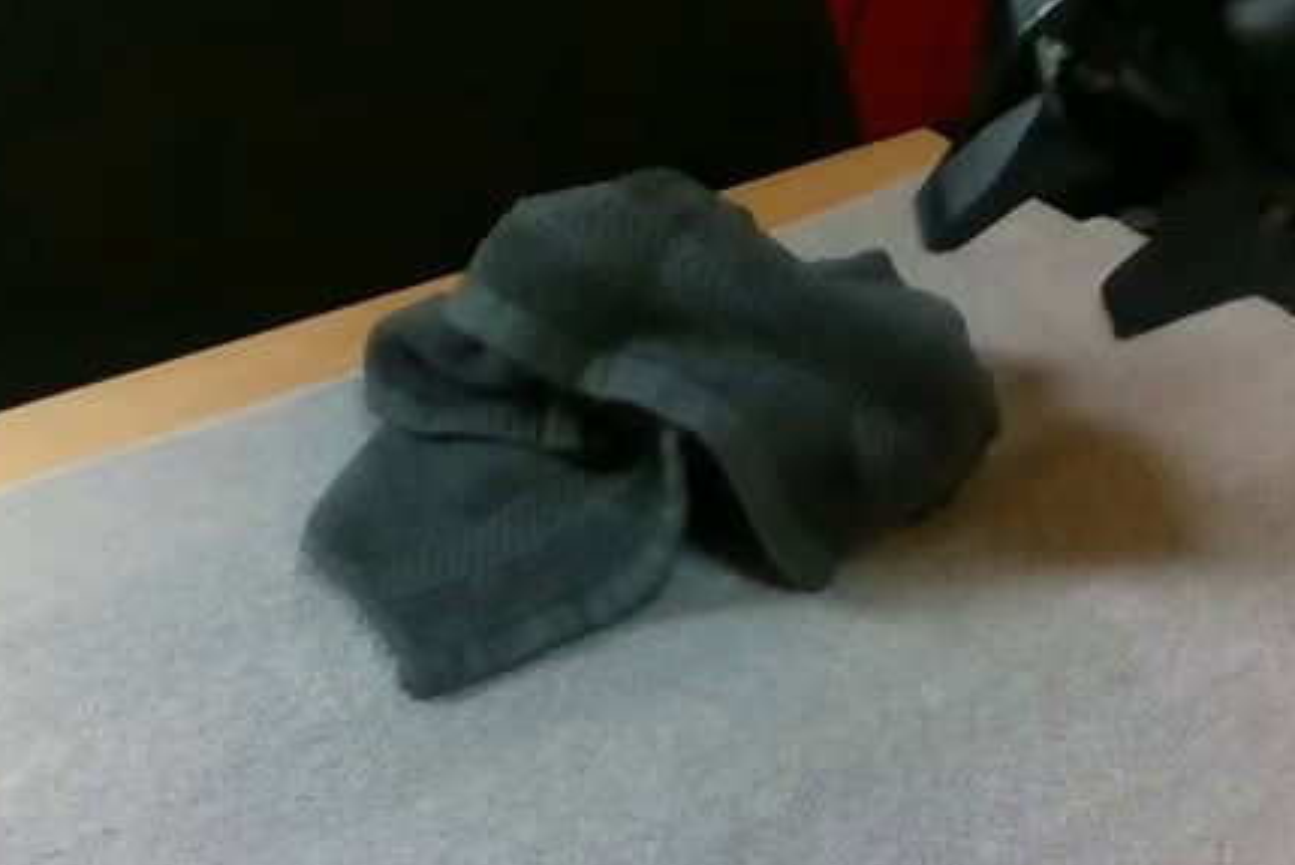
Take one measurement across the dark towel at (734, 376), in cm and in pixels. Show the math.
Actual size ~ 25.5 cm
Endpoints: (326, 491), (958, 313)
Apparent size = sqrt((958 - 326)**2 + (491 - 313)**2) = 657 px
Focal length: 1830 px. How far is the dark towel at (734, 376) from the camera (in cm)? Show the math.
Depth = focal length * actual size / apparent size = 1830 * 25.5 / 657 = 71.0 cm
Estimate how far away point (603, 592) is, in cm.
67.3
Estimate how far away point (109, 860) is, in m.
0.576
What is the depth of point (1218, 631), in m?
0.672
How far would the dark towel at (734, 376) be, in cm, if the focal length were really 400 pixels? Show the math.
Depth = focal length * actual size / apparent size = 400 * 25.5 / 657 = 15.5 cm
